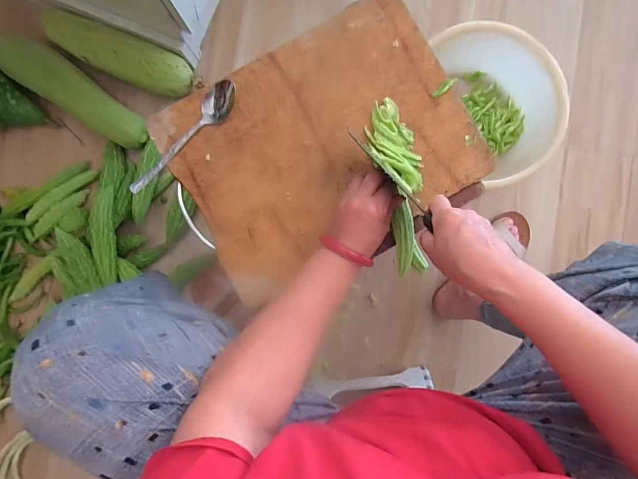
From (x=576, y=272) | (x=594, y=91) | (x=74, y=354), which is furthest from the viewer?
(x=594, y=91)

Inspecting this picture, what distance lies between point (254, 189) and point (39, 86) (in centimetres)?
50.9

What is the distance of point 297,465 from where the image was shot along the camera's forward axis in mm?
245

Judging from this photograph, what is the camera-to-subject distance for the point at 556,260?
0.693 metres

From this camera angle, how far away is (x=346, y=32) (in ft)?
1.608

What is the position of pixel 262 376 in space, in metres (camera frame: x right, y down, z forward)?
(-0.050, 0.123, 0.332)

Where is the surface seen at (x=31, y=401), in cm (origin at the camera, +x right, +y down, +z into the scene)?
(-22.1, 12.4, 29.4)

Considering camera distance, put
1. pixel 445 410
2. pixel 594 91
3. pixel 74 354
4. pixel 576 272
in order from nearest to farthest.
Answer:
1. pixel 74 354
2. pixel 445 410
3. pixel 576 272
4. pixel 594 91

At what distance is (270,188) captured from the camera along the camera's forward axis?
498 millimetres

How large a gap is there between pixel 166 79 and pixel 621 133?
35.25 inches

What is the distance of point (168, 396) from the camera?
0.331 metres

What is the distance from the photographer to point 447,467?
11.31 inches

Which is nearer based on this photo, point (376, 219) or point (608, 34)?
point (376, 219)

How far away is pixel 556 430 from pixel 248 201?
438 millimetres

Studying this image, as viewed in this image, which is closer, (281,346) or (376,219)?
(281,346)

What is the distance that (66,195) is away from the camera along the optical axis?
27.86 inches

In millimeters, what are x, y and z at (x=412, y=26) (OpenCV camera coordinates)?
(129, -292, 487)

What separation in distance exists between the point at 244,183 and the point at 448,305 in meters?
0.438

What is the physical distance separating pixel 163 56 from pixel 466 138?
549 mm

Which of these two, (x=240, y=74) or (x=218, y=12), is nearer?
(x=240, y=74)

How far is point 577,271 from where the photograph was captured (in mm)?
455

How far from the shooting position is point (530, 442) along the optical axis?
1.198ft

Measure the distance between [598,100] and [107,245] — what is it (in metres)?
0.986
